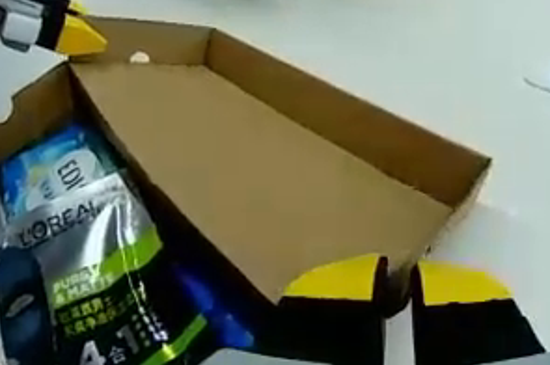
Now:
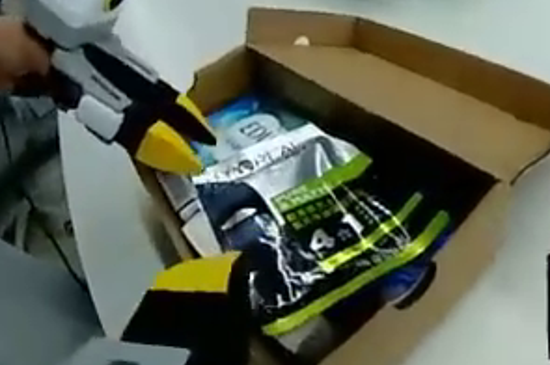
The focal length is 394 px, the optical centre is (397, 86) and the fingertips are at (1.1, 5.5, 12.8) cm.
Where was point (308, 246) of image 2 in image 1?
[77, 364]
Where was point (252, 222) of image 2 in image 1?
[31, 314]
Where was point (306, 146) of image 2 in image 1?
[102, 210]
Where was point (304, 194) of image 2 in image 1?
[83, 284]
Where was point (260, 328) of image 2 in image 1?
out of view
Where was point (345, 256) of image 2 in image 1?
out of view
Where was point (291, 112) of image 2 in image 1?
[108, 153]
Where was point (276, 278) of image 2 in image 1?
out of view
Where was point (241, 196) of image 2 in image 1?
[25, 274]
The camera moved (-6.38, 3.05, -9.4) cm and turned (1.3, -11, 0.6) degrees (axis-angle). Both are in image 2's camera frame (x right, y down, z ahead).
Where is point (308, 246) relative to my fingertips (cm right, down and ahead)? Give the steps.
Same point in image 1: (77, 364)
Lens distortion: too large to triangulate
Estimated depth ≈ 20.6 cm
Right of the camera ≈ -5.0 cm
Down from the camera ≈ 9.1 cm
From the fingertips = (right, down, depth) − fingertips = (-5.0, 9.1, 20.6) − (1.1, 5.5, 12.8) = (-6.1, 3.6, 7.8) cm
If I closed now, would that point be between the fingertips? no
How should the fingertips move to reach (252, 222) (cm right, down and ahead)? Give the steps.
Same point in image 1: (31, 314)
Lens distortion: too large to triangulate
Estimated depth ≈ 22.2 cm
Right of the camera ≈ -9.0 cm
Down from the camera ≈ 8.4 cm
From the fingertips = (right, down, depth) − fingertips = (-9.0, 8.4, 22.2) − (1.1, 5.5, 12.8) = (-10.1, 2.9, 9.4) cm
If I closed now, would that point be between the fingertips? no
